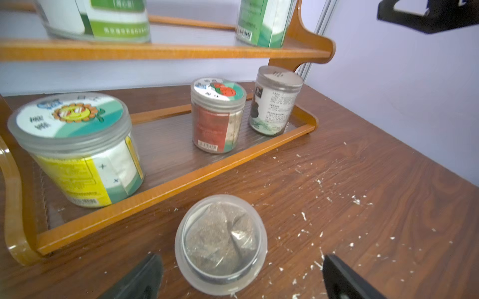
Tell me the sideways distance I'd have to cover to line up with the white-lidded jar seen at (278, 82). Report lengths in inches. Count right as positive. 2.6
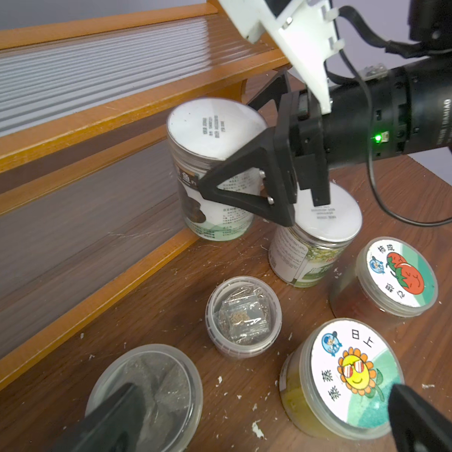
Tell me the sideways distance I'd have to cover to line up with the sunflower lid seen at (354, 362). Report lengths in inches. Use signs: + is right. 2.9
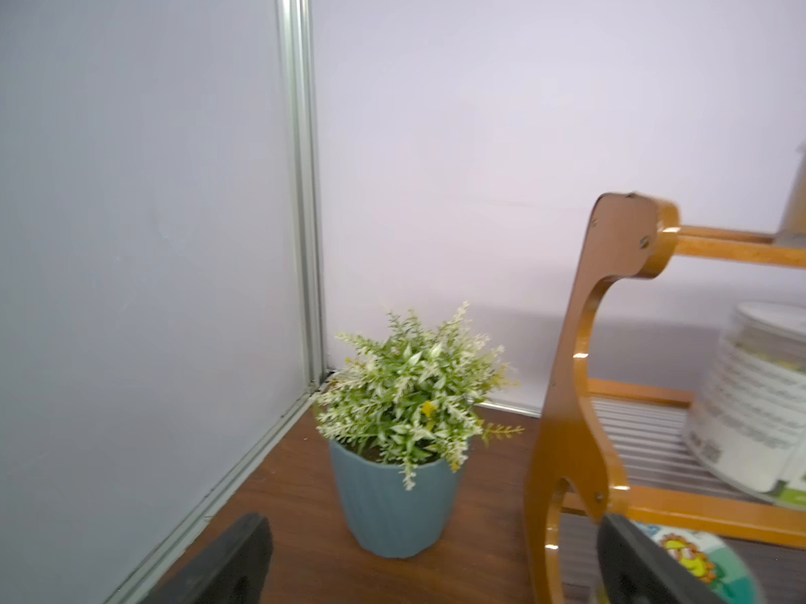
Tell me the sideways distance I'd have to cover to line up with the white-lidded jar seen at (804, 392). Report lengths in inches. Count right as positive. 8.2
